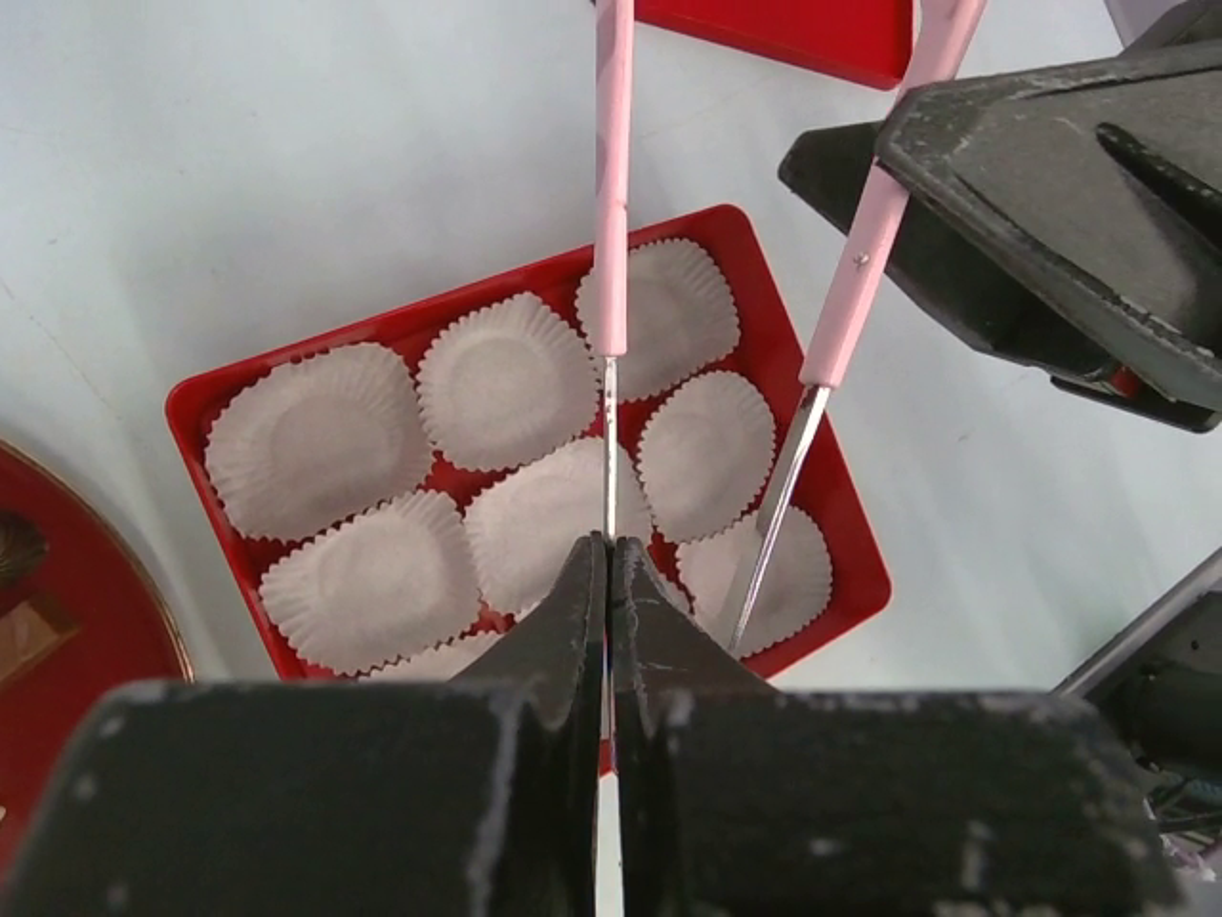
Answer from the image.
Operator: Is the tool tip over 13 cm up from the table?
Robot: yes
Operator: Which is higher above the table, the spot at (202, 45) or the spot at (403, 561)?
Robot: spot at (403, 561)
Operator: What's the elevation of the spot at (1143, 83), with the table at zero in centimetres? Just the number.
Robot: 26.4
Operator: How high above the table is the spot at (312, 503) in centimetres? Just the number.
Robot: 1.6
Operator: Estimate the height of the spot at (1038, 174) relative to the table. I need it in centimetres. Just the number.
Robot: 25.5
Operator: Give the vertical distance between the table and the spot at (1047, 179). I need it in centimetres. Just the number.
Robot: 25.6
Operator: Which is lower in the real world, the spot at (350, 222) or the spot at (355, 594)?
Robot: spot at (350, 222)
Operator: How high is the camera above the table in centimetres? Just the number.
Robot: 34.6
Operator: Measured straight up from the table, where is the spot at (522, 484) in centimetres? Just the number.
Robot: 2.0
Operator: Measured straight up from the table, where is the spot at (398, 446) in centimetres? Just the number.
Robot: 1.6
